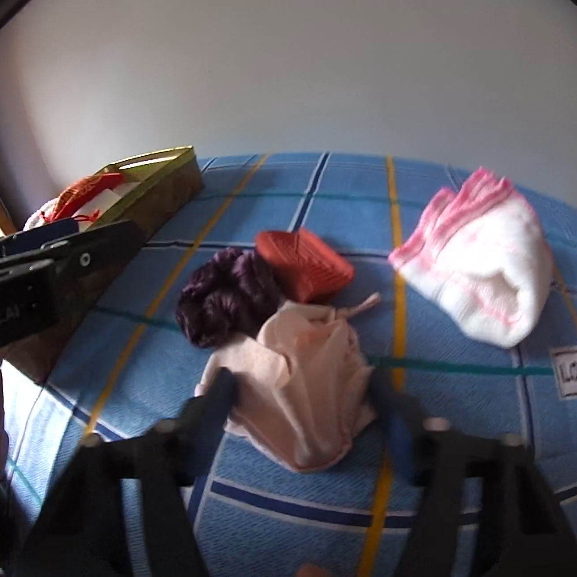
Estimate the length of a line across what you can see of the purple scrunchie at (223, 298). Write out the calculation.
True size ≈ 5.8 cm
Opposite edges: (188, 340), (266, 261)
Size in the image = √((266 − 188)² + (340 − 261)²) = 111 px
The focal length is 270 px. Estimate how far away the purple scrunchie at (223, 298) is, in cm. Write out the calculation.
Distance = focal length × true size ÷ size in the image = 270 × 5.8 ÷ 111 = 14.1 cm
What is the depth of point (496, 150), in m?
0.237
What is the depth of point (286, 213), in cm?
22.2
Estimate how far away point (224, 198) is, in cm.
25.4
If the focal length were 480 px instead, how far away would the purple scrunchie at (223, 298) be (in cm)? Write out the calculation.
Distance = focal length × true size ÷ size in the image = 480 × 5.8 ÷ 111 = 25.1 cm
